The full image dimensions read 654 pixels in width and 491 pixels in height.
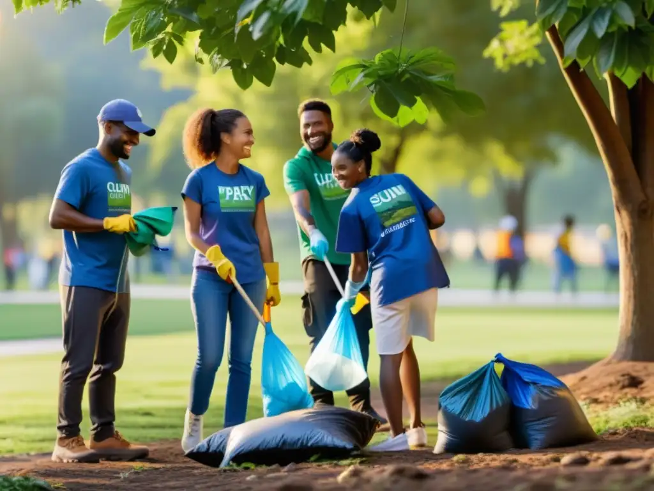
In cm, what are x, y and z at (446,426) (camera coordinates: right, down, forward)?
(64, 97, 1253)

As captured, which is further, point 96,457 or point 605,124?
point 605,124

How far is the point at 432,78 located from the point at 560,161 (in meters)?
58.2

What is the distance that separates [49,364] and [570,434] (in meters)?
16.8

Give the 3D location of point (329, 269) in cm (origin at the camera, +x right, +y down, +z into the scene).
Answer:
(1, 15, 1502)

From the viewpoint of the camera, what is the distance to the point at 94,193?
13.7m

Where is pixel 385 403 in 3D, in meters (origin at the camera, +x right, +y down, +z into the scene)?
(0.33, 0.89, 13.08)

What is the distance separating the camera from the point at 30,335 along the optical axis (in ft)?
124

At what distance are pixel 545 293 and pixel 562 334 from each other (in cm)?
3180

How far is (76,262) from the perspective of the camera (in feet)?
44.5

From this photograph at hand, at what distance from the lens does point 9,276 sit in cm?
7781

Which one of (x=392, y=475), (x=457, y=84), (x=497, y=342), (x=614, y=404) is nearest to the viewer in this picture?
(x=392, y=475)

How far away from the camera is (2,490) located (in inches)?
373

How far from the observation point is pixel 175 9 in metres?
11.2

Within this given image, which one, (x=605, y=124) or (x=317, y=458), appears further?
(x=605, y=124)

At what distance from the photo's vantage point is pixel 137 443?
16.0 meters

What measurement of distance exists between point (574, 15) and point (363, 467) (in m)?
2.23

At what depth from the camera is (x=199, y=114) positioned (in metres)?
14.2

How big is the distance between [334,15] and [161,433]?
7460mm

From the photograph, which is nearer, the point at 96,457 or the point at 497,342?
the point at 96,457

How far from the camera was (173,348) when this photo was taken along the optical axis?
32.2 meters

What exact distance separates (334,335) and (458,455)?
231 centimetres

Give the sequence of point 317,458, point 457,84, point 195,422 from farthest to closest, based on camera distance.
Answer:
point 457,84 → point 195,422 → point 317,458
